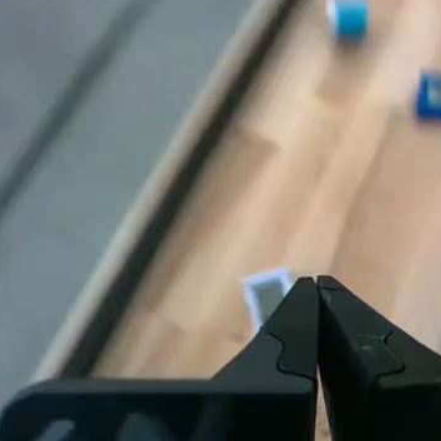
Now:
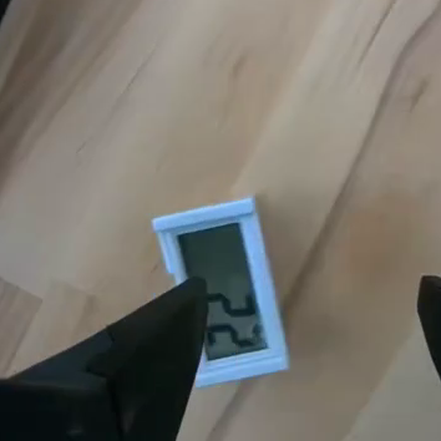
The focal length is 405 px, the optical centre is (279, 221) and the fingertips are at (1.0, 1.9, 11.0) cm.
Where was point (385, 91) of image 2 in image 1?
[347, 220]
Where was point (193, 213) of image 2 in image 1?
[263, 275]
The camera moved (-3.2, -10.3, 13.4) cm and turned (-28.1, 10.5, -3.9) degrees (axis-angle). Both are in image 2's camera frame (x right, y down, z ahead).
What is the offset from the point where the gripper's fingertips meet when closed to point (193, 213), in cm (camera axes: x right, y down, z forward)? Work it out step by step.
Same point in image 1: (263, 275)
Lens distortion: small
With the camera's turn undone = (263, 275) rotated by (28.1, -10.5, 3.9) degrees = (186, 64)
Disparity in y = 64 - 213 = -149 px
Pixels from centre = 64 - 221 = -157 px
Depth = (focal length · move down - pixels from centre · move ahead) / disparity = (405 · (-10.3) - (-157) · 13.4) / (-149) = (-4171.5 - (-2103.8)) / (-149) = -2067.7 / (-149) = 13.9 cm
Right of the camera = (x - centre x) · depth / focal length = (193 - 279) · 13.9 / 405 = -3.0 cm
Down from the camera = (y - centre y) · depth / focal length = (213 - 221) · 13.9 / 405 = -0.3 cm
From the fingertips = (right, down, depth) - fingertips = (-3.0, -0.3, 13.9) - (1.0, 1.9, 11.0) = (-4.0, -2.2, 2.9) cm
Between the fingers? no
